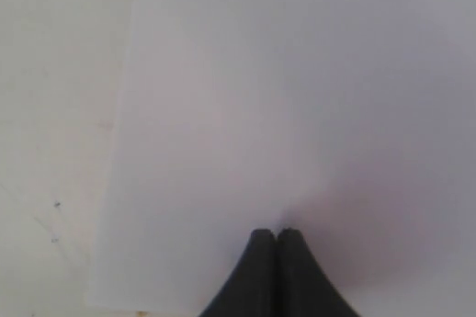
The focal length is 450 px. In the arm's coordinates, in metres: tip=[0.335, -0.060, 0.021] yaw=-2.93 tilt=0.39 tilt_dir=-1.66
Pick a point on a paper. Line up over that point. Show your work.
Paper: pixel (335, 92)
Going straight down, the gripper lands at: (271, 255)
Offset right in the image ≈ 0.018 m
Offset up in the image ≈ 0.047 m
Image right, in the arm's axes = (cos(yaw), sin(yaw)) = (cos(-2.93), sin(-2.93)) = (-0.978, -0.210)
Image up, in the arm's axes = (-sin(yaw), cos(yaw)) = (0.210, -0.978)
Move = offset right * image right + offset up * image up = 0.018 * (-0.978, -0.210) + 0.047 * (0.210, -0.978) = (-0.008, -0.050) m
New position = tip + move = (0.335, -0.060) + (-0.008, -0.050) = (0.327, -0.110) m
Length of the move = sqrt((-0.008)^2 + (-0.050)^2) = 0.051 m
Already lined up (within 0.02 m)? 0.051 >= 0.02, so no
